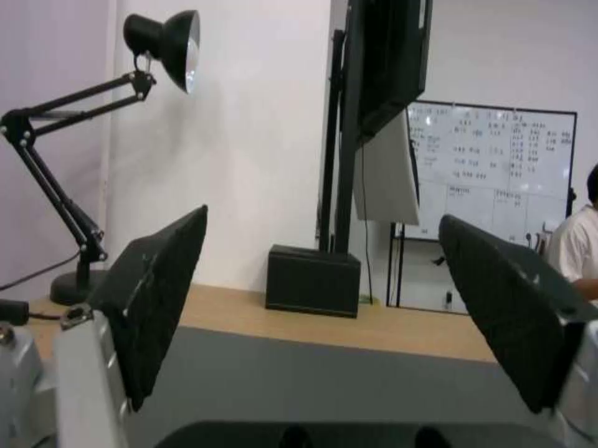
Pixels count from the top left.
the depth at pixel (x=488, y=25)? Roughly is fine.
2.8 m
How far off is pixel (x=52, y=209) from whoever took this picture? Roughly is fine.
0.7 m
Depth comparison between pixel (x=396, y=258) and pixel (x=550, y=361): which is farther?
pixel (x=396, y=258)
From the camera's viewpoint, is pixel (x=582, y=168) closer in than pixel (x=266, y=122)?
no
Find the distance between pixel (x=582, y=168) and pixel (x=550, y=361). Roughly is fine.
3.8 m
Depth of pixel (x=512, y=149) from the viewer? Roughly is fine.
2.8 m
